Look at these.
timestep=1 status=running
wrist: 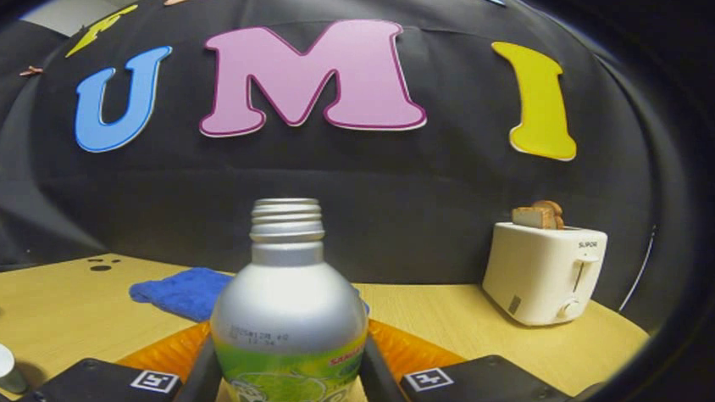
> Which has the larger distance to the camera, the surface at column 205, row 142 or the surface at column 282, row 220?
The surface at column 205, row 142
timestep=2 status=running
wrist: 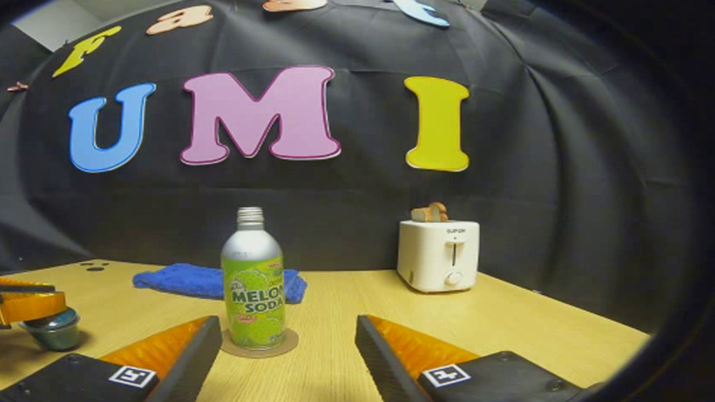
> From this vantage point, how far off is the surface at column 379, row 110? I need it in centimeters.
56.0cm
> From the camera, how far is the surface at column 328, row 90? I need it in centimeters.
53.2cm
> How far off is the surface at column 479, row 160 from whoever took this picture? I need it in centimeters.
61.9cm
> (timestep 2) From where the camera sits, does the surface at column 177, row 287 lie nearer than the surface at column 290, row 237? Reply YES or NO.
YES
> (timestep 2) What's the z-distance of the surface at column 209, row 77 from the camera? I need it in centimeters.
46.3cm
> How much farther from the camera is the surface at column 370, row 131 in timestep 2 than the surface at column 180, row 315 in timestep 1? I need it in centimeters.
34.1cm
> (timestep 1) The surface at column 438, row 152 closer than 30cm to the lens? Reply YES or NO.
NO
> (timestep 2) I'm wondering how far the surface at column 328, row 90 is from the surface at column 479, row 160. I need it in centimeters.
42.6cm
